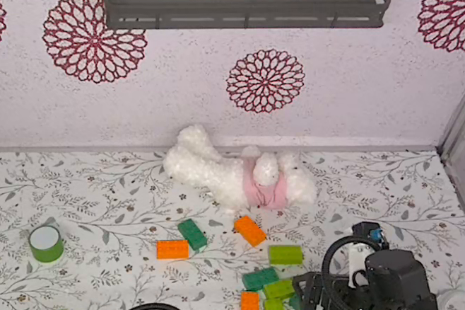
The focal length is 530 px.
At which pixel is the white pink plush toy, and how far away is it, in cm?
(249, 179), 104.7 cm
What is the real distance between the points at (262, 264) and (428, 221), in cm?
38.0
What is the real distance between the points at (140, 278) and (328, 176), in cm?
49.3
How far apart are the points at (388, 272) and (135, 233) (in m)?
0.573
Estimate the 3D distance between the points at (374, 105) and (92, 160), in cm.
66.0
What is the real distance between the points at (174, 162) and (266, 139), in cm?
31.7
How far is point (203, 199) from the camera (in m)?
1.146
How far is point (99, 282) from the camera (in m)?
1.014
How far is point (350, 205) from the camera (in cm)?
113.8
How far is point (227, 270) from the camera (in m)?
1.037
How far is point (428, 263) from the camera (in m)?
1.041
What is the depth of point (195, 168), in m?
1.055
